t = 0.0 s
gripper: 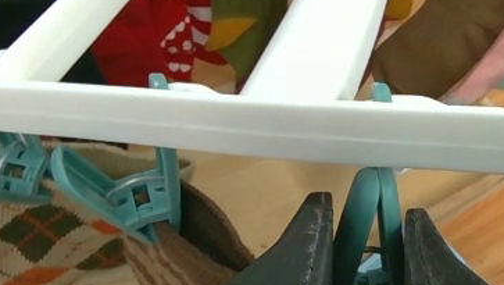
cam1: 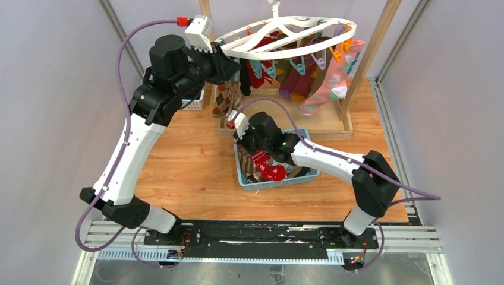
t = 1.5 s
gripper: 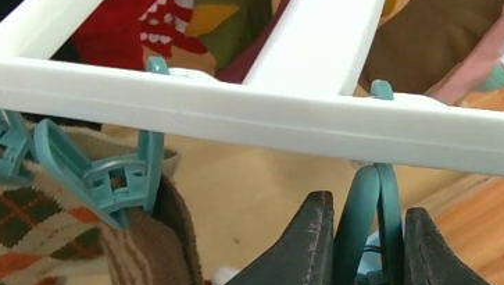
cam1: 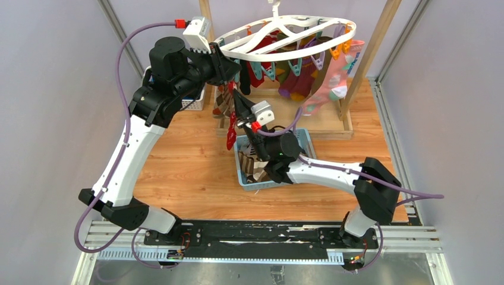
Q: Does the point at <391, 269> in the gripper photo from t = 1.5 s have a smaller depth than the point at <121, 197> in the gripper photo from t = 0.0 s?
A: Yes.
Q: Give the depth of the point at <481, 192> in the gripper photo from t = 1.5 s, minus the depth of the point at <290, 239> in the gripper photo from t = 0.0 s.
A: 0.610 m.
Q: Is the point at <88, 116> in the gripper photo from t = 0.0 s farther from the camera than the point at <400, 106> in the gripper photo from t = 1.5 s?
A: Yes.
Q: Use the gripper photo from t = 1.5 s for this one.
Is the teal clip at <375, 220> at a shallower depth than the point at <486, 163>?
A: No.
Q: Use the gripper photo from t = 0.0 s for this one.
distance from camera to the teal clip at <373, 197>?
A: 0.124 m.
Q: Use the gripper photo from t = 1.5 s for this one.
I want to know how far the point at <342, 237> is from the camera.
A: 0.128 m.
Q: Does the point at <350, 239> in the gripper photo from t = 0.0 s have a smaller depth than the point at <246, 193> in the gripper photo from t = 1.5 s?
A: Yes.
